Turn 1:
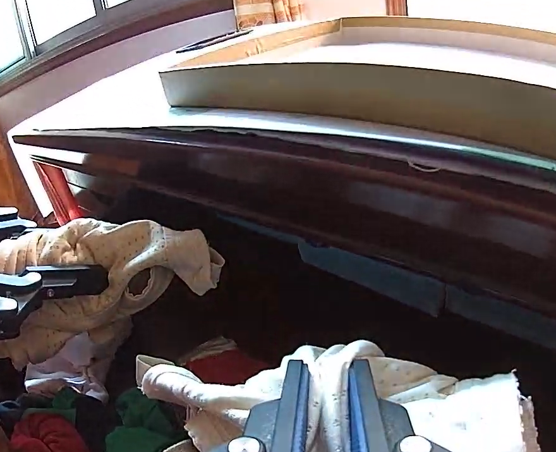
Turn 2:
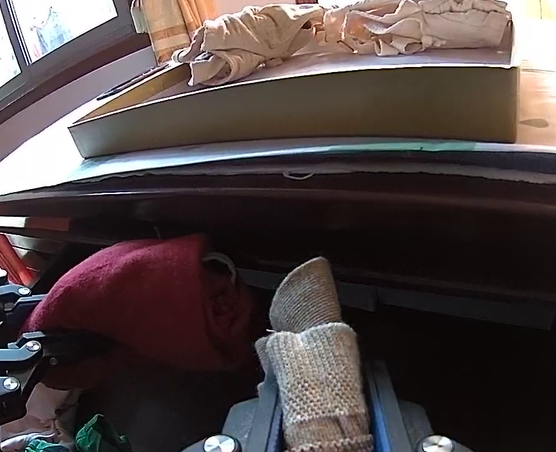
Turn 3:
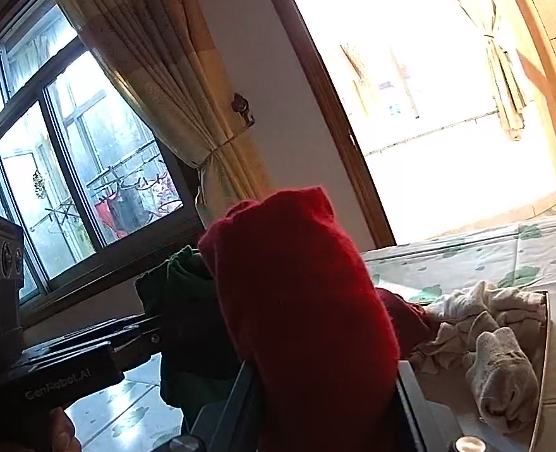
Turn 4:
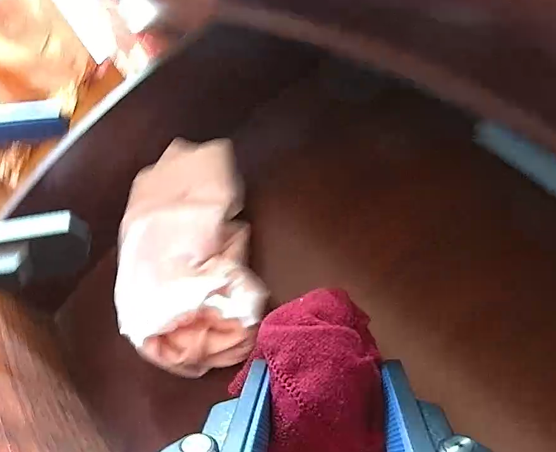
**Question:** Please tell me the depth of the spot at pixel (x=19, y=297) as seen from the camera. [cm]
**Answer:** 18.2cm

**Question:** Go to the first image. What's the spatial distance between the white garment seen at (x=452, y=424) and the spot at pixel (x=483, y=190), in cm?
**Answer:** 8.1cm

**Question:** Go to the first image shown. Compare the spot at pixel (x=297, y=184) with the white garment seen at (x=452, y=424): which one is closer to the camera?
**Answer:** The white garment seen at (x=452, y=424)

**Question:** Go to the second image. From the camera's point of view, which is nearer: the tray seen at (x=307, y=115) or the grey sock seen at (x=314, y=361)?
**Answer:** The grey sock

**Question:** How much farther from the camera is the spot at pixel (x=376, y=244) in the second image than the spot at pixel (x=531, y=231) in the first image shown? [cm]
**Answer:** 3.2cm

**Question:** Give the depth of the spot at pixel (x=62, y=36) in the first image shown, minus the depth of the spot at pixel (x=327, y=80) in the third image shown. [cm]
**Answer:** 24.6cm

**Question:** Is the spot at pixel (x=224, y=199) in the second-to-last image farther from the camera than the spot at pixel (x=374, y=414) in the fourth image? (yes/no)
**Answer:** Yes

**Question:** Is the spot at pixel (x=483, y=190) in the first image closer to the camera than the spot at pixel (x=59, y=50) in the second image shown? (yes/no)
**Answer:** Yes

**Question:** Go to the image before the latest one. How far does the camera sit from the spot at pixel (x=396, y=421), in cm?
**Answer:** 8.8cm

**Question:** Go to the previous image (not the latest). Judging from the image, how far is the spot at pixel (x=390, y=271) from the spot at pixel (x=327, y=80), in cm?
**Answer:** 85.2cm

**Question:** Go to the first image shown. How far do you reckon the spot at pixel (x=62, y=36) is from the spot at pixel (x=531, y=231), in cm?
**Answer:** 198.9cm

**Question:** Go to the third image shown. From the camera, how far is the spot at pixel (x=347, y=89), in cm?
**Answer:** 186.3cm

